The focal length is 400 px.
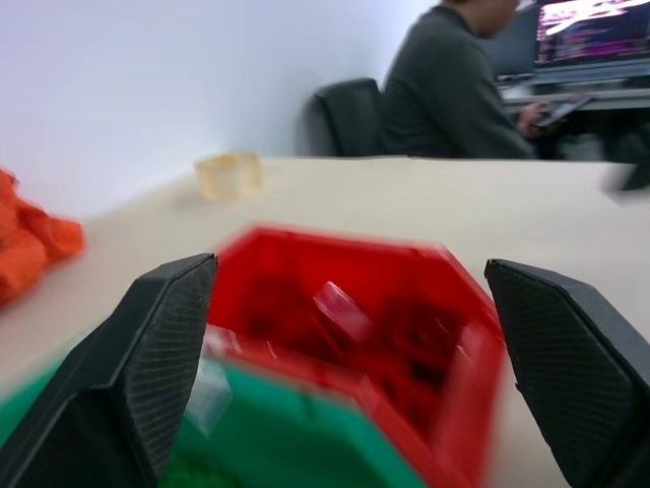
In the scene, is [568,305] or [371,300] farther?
[371,300]

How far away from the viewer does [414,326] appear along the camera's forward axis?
0.809ft

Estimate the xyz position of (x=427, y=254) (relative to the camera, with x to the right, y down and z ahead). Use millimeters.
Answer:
(61, 5, 240)

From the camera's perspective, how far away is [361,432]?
13.4 cm

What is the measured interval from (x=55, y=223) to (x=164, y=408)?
50.9 cm

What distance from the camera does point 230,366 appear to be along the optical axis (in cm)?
17.1

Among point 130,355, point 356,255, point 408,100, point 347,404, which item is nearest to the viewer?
point 130,355

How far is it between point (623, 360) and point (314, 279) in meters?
0.239

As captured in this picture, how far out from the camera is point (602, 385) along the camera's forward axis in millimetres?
63

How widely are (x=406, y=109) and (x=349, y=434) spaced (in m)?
0.985

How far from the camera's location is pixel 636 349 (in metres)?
0.062

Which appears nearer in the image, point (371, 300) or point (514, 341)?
point (514, 341)

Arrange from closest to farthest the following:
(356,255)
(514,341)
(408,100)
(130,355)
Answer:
1. (130,355)
2. (514,341)
3. (356,255)
4. (408,100)

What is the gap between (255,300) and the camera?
0.989ft

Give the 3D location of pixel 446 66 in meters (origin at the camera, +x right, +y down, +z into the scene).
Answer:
(0.269, -0.398, 0.881)

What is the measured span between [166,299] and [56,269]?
551mm

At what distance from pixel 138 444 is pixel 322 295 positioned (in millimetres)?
225

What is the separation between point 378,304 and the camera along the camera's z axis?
266 millimetres

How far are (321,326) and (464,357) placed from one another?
0.093m

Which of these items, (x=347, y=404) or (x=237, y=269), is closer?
(x=347, y=404)

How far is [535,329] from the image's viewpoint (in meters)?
0.081

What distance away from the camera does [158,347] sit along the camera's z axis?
0.068m

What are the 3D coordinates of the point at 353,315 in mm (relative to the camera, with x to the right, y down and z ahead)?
(19, 45, 261)
